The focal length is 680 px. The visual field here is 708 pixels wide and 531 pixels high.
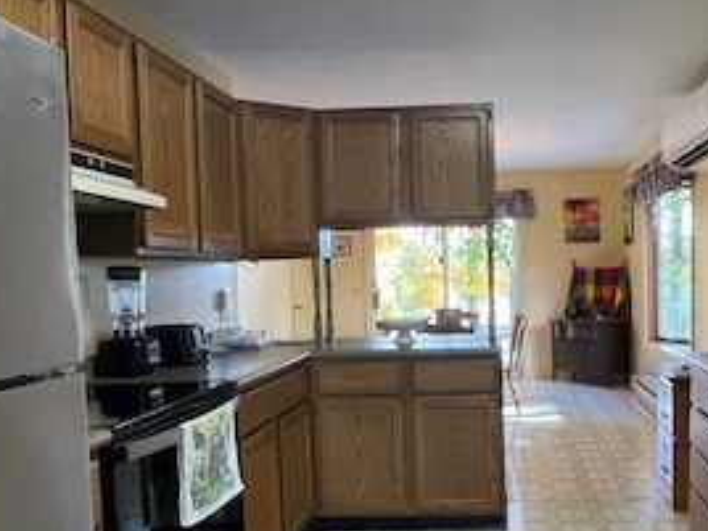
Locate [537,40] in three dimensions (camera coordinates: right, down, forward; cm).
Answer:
(97, -114, 342)

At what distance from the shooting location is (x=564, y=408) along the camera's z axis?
604cm

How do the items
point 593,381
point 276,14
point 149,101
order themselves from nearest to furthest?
point 149,101, point 276,14, point 593,381

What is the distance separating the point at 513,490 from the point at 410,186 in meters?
1.89

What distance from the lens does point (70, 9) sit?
2.33m

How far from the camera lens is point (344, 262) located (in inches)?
317

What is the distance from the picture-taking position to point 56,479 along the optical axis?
1150 millimetres

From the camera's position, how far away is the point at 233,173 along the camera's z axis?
3.43m

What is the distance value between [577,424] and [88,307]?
406cm

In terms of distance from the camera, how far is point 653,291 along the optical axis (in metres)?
6.21

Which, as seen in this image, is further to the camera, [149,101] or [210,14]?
[210,14]

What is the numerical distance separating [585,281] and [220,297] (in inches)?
194

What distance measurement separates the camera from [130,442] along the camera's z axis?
1.81 metres

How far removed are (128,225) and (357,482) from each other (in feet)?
5.54

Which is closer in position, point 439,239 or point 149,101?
point 149,101

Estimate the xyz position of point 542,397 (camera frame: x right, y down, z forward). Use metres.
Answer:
(1.98, 1.36, 6.59)

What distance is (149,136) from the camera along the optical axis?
2714 mm

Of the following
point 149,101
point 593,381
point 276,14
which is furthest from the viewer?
point 593,381

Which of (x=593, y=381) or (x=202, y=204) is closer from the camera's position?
(x=202, y=204)

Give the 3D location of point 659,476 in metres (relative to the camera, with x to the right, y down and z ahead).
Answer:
(1.76, 1.21, 3.54)

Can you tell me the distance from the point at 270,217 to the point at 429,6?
1.31 meters

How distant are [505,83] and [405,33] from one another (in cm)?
109

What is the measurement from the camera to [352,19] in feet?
10.6
